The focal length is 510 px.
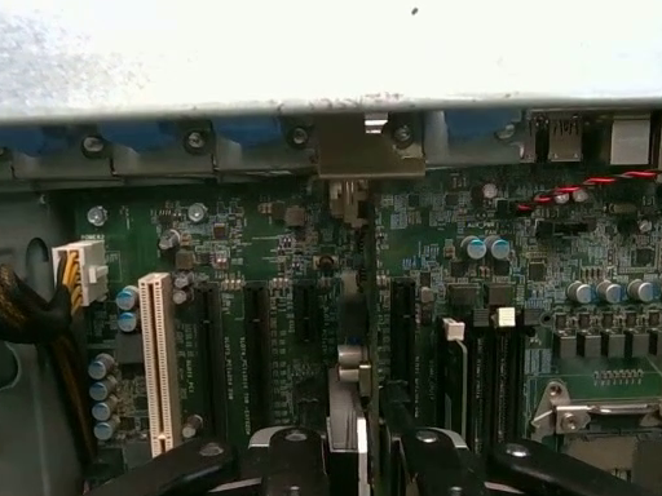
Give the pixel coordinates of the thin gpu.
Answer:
(348, 434)

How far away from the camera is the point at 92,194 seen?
8.17 inches

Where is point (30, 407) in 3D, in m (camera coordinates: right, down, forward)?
(-0.112, 0.060, 0.185)

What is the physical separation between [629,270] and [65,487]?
254mm

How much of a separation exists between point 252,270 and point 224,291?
1.5cm

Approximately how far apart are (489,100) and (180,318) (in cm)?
18.1

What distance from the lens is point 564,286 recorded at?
8.59 inches

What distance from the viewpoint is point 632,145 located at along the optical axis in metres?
0.184

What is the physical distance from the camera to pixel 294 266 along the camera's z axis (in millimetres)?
214

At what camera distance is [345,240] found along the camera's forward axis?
213 millimetres

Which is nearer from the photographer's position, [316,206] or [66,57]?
[66,57]

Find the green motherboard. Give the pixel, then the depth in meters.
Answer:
[296, 260], 0.214 meters

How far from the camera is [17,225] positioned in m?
0.181

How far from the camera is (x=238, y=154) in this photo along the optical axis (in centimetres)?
10.1

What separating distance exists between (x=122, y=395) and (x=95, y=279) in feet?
0.189

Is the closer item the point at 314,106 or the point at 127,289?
the point at 314,106

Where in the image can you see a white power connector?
(87, 274)

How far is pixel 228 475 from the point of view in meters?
0.096

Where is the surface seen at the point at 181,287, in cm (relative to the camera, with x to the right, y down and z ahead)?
(-6.0, 1.6, 20.2)
